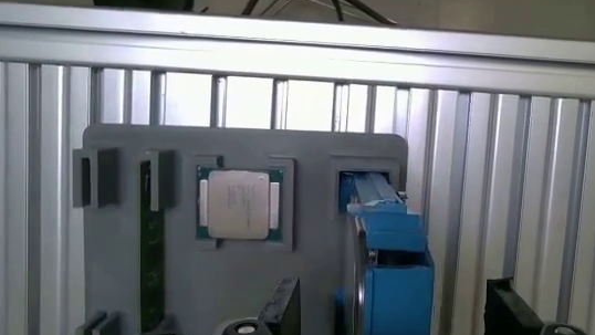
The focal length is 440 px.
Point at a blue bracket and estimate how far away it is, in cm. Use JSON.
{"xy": [399, 279], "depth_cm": 13.0}
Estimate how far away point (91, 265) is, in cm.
27.8
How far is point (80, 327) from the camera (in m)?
0.27
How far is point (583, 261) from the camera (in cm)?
28.8
